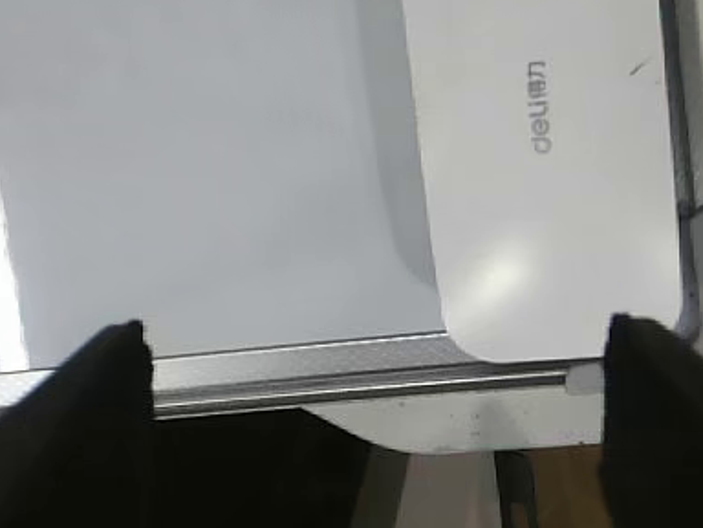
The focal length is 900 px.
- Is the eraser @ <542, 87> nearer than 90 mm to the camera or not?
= No.
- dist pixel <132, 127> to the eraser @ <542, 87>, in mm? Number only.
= 124
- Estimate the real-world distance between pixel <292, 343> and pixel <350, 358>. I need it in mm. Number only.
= 19
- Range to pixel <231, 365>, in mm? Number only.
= 278
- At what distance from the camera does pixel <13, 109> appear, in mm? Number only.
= 273
